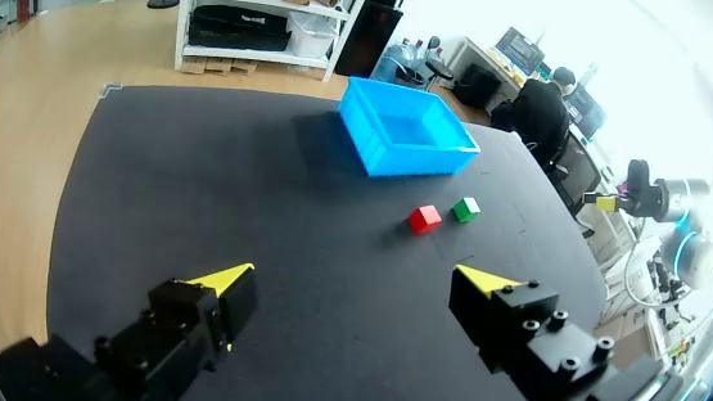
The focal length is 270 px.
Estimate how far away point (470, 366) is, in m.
0.251
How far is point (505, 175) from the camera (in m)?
0.615
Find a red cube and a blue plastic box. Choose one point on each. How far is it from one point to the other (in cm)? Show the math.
Red cube: at (424, 220), depth ≈ 35.7 cm
Blue plastic box: at (418, 163), depth ≈ 42.7 cm
Difference in the image plane ≈ 7.9 cm
Depth difference = 42.7 - 35.7 = 7.0 cm
Straight-line distance = √(difference in the image plane² + depth difference²) = √(7.9² + 7.0²) = 10.6 cm
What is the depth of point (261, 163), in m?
0.344
